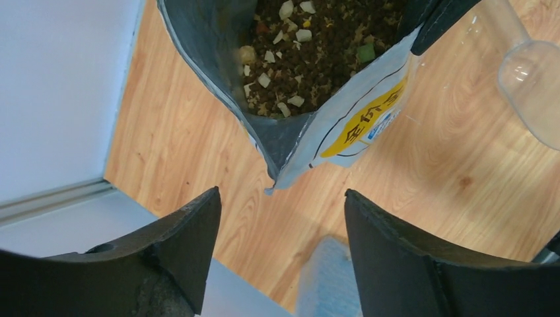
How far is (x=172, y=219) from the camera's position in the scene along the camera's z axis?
10.0cm

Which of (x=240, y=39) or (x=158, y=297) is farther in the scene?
(x=240, y=39)

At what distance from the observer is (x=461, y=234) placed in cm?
38.3

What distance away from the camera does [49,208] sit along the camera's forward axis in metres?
0.54

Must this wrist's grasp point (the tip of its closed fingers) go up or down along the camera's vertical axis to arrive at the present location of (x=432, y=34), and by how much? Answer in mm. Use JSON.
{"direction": "up", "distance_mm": 69}

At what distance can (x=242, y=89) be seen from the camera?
0.30 metres

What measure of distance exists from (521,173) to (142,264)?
1.400ft

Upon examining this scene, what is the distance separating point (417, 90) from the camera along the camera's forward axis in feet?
1.22

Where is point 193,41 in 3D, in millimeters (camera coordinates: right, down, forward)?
(-56, -73, 172)

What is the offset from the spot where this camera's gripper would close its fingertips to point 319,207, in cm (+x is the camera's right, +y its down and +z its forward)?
(5.6, 5.5, 30.2)

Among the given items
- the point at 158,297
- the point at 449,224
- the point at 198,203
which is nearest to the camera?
the point at 158,297

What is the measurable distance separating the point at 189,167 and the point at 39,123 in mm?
252

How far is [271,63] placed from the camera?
0.961 ft

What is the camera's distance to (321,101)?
0.854ft

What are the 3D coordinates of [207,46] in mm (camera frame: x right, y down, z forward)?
(-57, -84, 207)

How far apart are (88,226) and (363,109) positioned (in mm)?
592

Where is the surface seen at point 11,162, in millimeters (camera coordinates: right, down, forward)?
(-454, 1, 469)

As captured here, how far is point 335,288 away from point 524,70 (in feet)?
1.11

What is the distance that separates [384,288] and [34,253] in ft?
1.90

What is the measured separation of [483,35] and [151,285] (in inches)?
16.41

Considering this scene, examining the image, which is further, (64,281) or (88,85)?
(88,85)

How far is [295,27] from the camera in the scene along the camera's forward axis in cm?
28.2

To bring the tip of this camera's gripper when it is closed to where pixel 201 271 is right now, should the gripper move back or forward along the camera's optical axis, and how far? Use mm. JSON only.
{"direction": "back", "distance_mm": 36}

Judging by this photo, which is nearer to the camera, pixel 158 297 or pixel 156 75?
pixel 158 297

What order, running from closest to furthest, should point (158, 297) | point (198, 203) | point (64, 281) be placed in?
point (64, 281), point (158, 297), point (198, 203)

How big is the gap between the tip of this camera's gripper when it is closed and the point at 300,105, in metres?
0.14

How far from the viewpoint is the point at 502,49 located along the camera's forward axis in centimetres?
33.0
